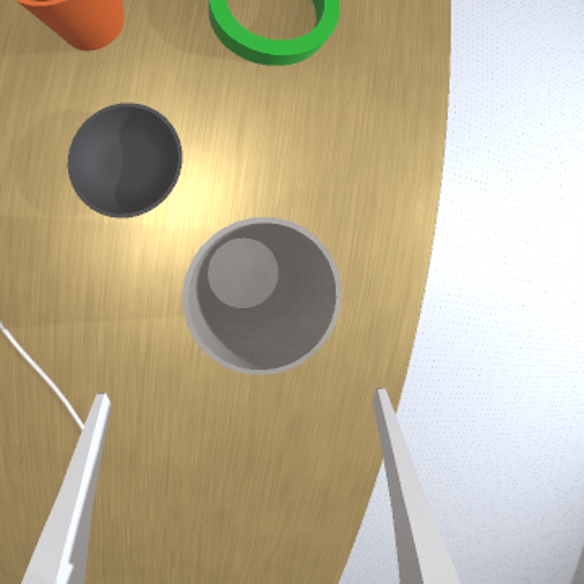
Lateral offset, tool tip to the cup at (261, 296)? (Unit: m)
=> 0.014 metres right
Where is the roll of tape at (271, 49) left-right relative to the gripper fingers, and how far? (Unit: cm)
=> 2.1 centimetres right
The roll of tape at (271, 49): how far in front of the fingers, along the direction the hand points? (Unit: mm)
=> about 246 millimetres
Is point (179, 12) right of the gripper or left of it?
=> left
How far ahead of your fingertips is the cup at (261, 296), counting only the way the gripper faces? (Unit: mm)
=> about 165 millimetres
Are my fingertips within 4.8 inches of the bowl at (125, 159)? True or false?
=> false
